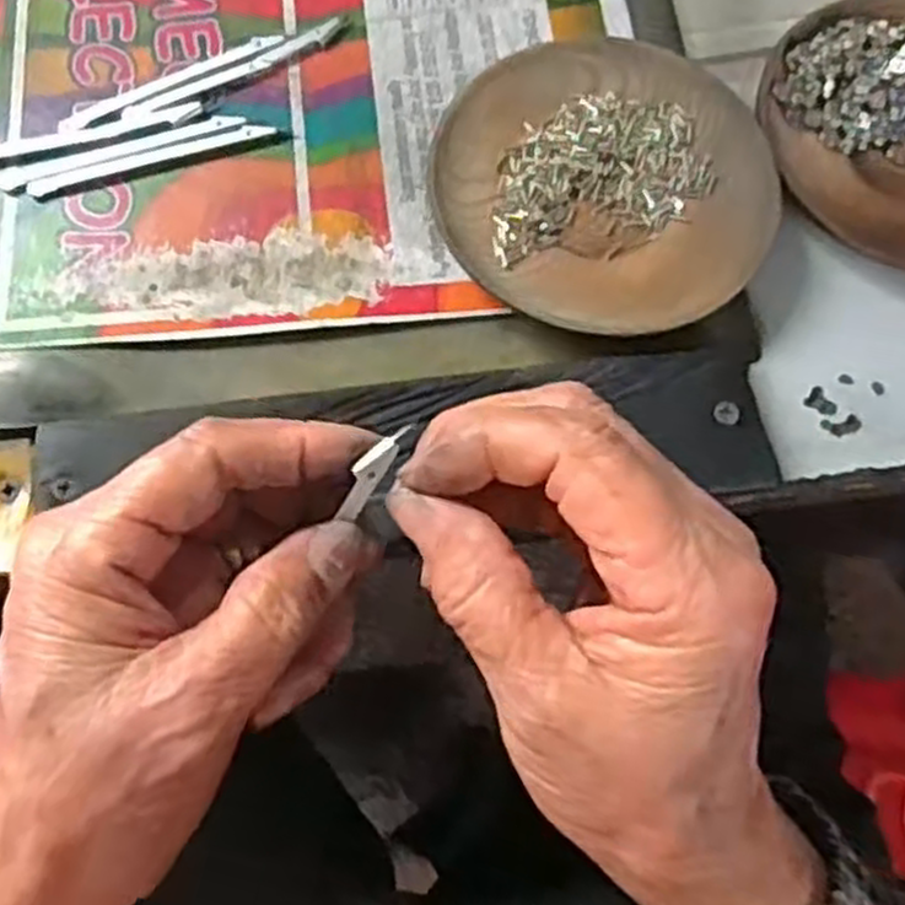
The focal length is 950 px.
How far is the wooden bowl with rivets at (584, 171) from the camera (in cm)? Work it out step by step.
Edges: (428, 188), (782, 188)
Actual size ≈ 12.4 cm
Size in pixels = 782 - 428 = 354 px
Distance from the camera = focal length · actual size / size in pixels = 950 · 12.4 / 354 = 33.3 cm
